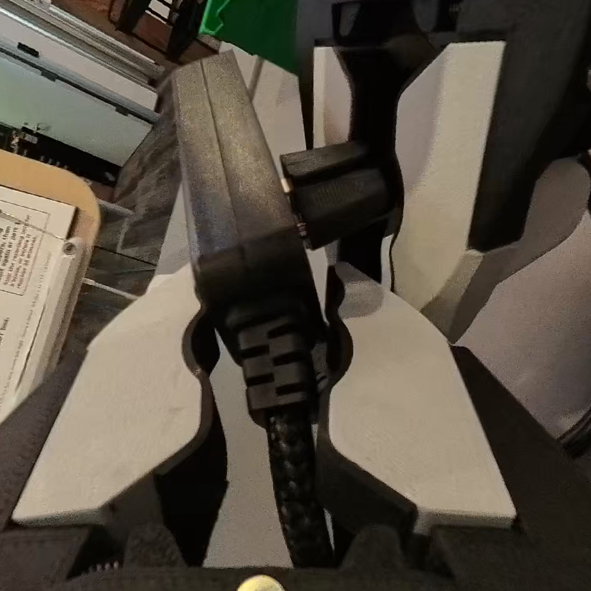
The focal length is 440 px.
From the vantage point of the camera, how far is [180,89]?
13.7 centimetres

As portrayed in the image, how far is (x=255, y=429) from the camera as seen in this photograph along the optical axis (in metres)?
0.337

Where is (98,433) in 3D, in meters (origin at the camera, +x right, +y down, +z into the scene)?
(-0.033, 0.023, 0.073)

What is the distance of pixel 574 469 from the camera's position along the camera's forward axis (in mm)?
70

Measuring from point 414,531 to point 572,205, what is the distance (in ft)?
0.336

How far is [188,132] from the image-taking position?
0.121 m

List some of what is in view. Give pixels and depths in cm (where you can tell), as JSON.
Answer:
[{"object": "braided cord", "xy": [296, 470]}, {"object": "plug", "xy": [342, 194], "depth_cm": 11.5}, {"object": "black power strip", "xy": [233, 179], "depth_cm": 10.4}, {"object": "wooden board", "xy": [67, 191], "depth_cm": 42.6}]

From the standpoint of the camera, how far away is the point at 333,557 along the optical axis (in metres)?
0.089

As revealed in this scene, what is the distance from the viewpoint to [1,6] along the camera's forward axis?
3.739 m

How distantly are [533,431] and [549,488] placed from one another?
0.011 meters

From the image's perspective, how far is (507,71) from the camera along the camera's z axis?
0.083 meters

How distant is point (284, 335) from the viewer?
0.097 meters

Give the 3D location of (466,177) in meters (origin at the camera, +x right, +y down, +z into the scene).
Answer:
(0.036, -0.025, 0.095)
